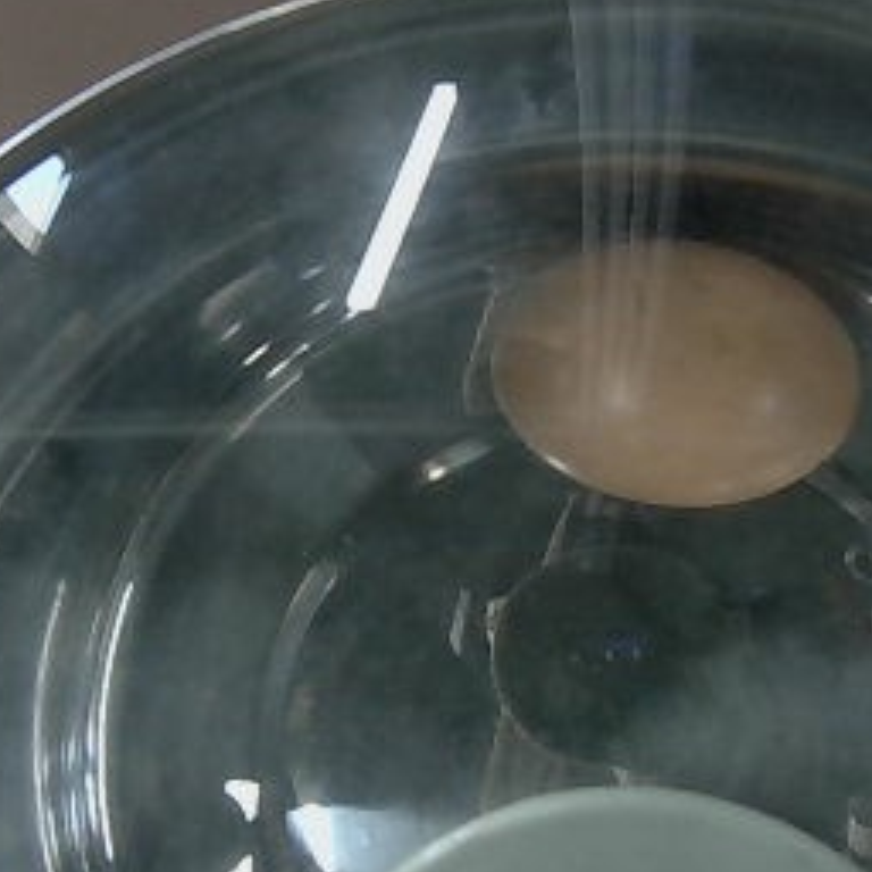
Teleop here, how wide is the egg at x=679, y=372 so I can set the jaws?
6.0 centimetres
